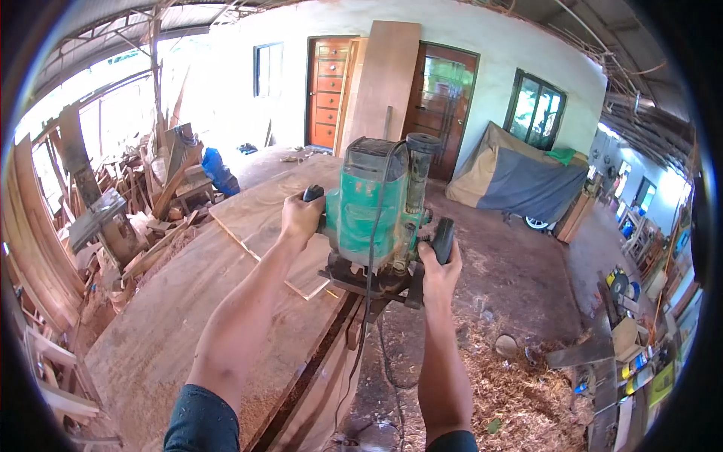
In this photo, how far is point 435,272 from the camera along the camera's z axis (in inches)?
13.19

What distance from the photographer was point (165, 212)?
198.9cm

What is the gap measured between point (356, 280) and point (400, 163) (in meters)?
0.228

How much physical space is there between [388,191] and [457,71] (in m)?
3.529

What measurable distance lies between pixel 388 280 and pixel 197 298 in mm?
852

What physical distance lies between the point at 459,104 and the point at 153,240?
416.9 centimetres

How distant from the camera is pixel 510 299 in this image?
184.6 cm

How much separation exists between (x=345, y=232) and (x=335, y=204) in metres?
0.052

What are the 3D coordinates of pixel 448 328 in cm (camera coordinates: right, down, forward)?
(15.3, 16.4, 33.6)

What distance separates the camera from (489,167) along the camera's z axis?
8.168ft

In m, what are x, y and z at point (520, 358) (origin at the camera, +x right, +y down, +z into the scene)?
(1.387, 1.082, 1.352)

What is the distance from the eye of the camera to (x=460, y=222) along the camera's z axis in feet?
9.296

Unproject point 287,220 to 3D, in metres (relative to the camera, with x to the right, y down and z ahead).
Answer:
(-0.119, -0.015, 0.389)

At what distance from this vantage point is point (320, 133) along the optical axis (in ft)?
13.862

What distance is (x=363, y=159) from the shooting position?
287mm

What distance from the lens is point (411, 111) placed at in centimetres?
283.6

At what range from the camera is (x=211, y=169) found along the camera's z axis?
2.148m
